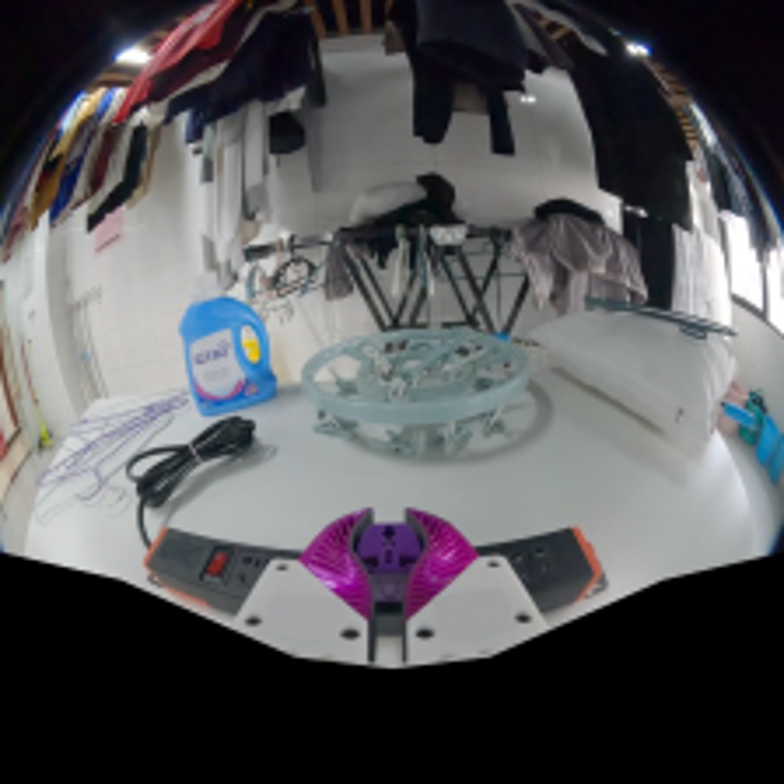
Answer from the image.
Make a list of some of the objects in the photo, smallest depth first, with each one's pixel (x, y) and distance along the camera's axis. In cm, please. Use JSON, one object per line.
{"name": "blue detergent bottle", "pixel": [225, 341], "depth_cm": 42.5}
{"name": "black drying rack", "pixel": [390, 316], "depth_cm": 149.4}

